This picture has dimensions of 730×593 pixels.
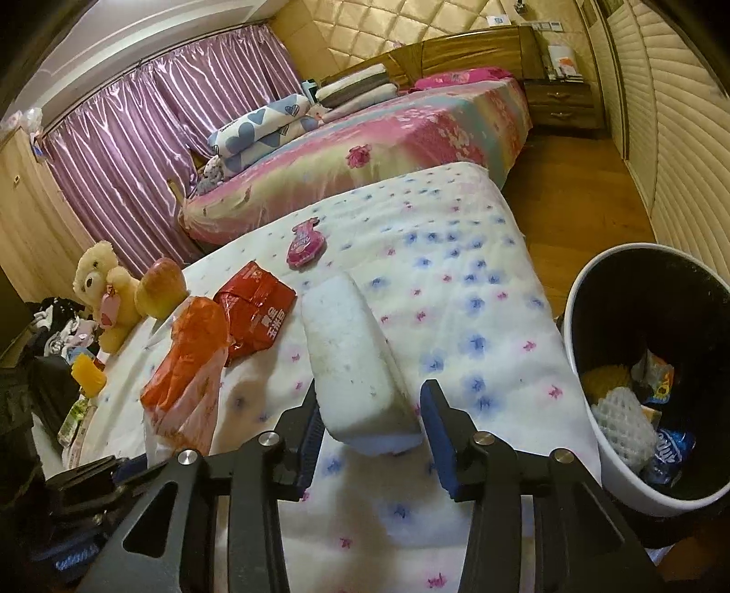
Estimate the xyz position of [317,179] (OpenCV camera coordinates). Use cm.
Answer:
(-13.8, -35.0, 66.3)

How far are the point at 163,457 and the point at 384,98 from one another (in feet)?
6.63

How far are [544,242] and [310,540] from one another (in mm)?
1025

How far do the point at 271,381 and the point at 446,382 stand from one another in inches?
4.57

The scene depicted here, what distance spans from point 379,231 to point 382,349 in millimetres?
175

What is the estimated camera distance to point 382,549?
87 mm

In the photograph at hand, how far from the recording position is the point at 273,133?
1436 millimetres

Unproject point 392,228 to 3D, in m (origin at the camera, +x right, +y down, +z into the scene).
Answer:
(0.020, -0.078, 0.248)

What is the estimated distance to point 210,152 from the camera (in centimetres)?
196.3

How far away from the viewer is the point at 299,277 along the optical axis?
258 millimetres

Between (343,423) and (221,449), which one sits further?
(221,449)

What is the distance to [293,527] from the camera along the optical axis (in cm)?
10.5

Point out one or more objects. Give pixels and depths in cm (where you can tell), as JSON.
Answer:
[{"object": "red snack wrapper", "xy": [255, 310], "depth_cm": 19.8}, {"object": "white trash bin", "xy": [589, 364]}, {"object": "pink packet", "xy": [305, 242], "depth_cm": 27.1}, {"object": "teddy bear", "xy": [106, 292]}, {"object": "white foam block", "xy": [350, 356], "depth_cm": 10.1}]

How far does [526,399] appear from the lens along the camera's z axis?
0.11m

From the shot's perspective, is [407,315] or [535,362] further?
[407,315]

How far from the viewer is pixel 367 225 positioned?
27.1 centimetres

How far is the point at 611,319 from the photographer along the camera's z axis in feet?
0.58

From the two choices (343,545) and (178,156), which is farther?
(178,156)
